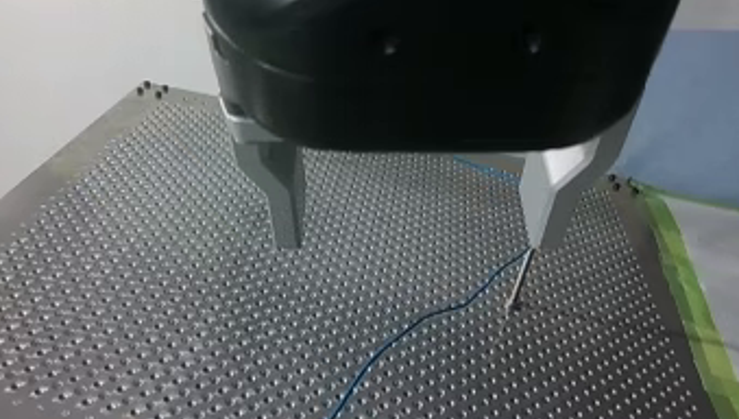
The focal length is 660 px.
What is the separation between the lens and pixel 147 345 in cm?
60.0

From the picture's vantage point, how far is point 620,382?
664 millimetres

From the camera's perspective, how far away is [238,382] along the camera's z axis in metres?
0.581

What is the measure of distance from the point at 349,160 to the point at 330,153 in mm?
31

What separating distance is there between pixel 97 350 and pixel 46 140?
131.4 cm

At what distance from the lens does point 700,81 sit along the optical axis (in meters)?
1.332

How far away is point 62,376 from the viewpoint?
21.84 inches

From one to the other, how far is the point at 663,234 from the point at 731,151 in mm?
410

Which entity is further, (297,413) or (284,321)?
(284,321)

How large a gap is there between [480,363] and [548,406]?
0.074 m

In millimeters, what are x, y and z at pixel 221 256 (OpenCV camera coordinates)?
(-164, 52, 730)

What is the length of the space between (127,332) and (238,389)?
0.122 m

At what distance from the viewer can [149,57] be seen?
61.53 inches

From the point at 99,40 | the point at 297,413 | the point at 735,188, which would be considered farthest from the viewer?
the point at 99,40

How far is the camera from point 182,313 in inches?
25.30

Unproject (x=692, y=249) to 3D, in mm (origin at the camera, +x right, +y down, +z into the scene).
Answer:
(446, 56, 923)

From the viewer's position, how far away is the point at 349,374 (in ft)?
2.009

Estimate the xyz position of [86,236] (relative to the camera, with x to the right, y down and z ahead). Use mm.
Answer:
(-308, 30, 720)

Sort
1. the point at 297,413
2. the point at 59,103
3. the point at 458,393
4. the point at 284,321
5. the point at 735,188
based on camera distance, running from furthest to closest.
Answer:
the point at 59,103, the point at 735,188, the point at 284,321, the point at 458,393, the point at 297,413

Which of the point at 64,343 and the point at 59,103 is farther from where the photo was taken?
the point at 59,103

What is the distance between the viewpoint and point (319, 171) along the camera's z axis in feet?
3.065

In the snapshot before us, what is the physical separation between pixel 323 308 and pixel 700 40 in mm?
1119

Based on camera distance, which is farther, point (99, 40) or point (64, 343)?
point (99, 40)
